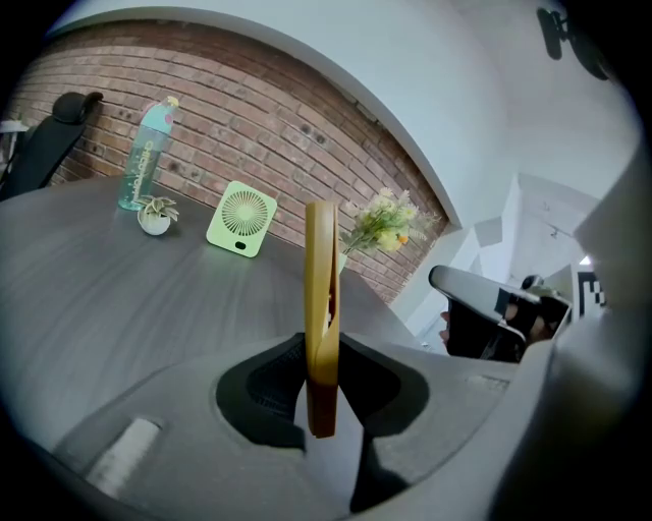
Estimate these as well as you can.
Which is nearer to us in this shot, the spot at pixel (426,254) or the spot at pixel (206,257)? -> spot at pixel (206,257)
am i right that the spot at pixel (312,245) is further from camera than the spot at pixel (299,314) -> no
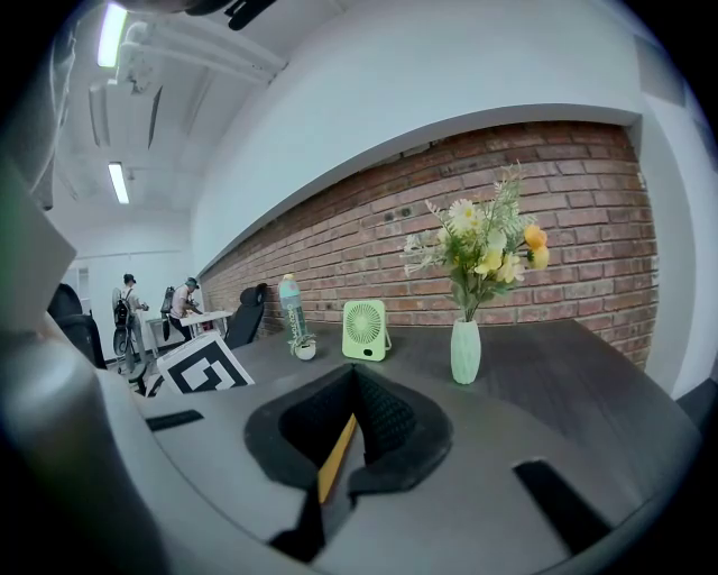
Which is nearer to us in this shot, the spot at pixel (360,185) or the spot at pixel (229,231)? -> spot at pixel (360,185)
am i right that the spot at pixel (241,226) is further from camera than the spot at pixel (288,203) -> yes
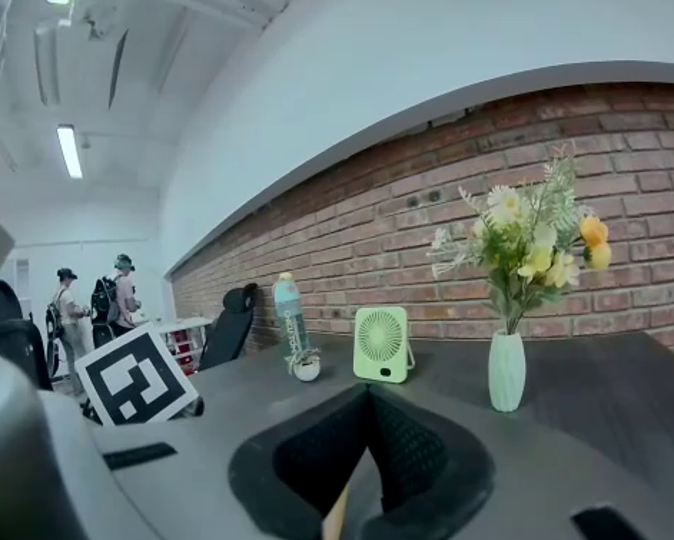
Which is nearer to us in this shot, the spot at pixel (513,446) or the spot at pixel (319,191)? -> spot at pixel (513,446)
am i right that the spot at pixel (430,158) is further from camera than the spot at pixel (181,278) -> no
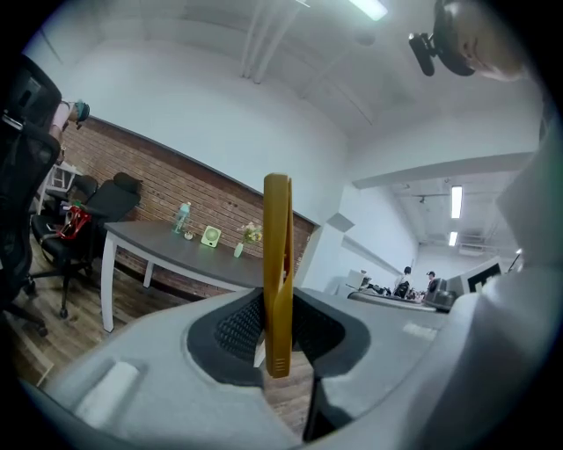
Which is nearer to us in this shot, the spot at pixel (222,213) or the spot at pixel (327,242)? -> spot at pixel (222,213)
am i right that the spot at pixel (395,200) is further from camera than the spot at pixel (361,263) -> yes
